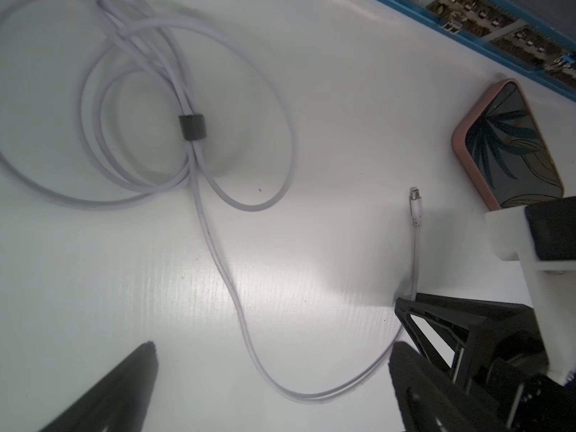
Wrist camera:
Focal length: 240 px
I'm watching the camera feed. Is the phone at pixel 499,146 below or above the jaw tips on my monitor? Above.
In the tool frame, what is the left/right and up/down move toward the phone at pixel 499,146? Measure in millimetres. Right by 207 mm; up by 41 mm.
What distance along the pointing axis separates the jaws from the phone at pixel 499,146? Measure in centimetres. 15.9 cm.
